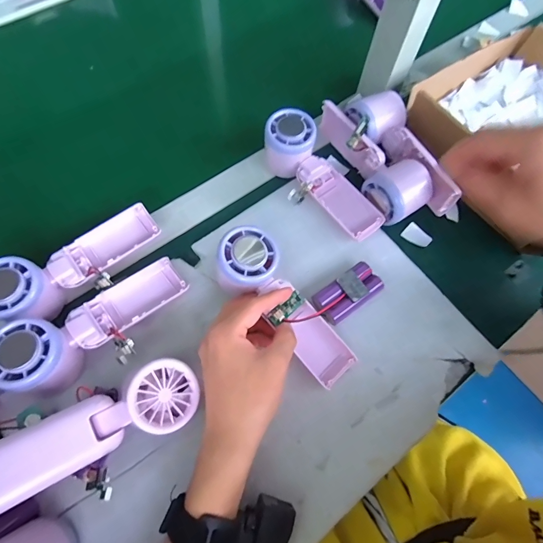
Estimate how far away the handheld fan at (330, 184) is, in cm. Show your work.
Opposite edges: (269, 116), (361, 241)
Real size ≈ 16.9 cm
Apparent size = √((361 - 269)² + (241 - 116)²) = 155 px
Focal length ≈ 350 px
Depth = focal length × real size / apparent size = 350 × 16.9 / 155 = 38.2 cm
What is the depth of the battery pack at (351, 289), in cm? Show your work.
Opposite edges: (316, 309), (371, 269)
Real size ≈ 6.7 cm
Apparent size = √((371 - 316)² + (309 - 269)²) = 68 px
Depth = focal length × real size / apparent size = 350 × 6.7 / 68 = 34.5 cm
